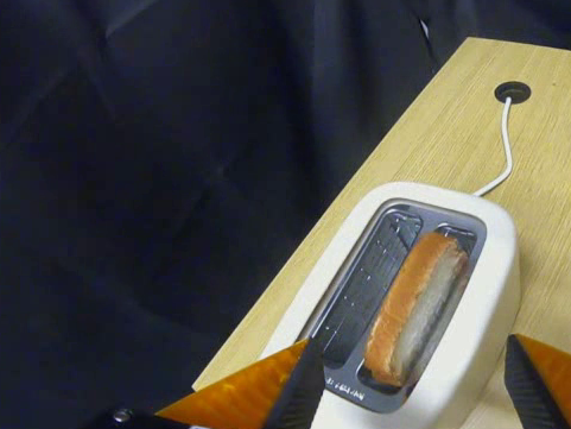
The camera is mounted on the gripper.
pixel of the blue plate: not in frame
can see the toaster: yes
